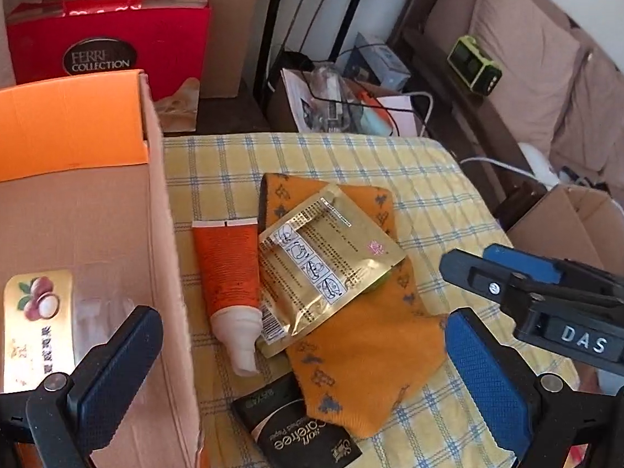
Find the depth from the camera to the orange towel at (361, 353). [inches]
About 7.7 inches.
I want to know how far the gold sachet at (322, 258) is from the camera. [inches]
About 9.7 inches.
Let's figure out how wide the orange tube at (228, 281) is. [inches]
About 1.5 inches.
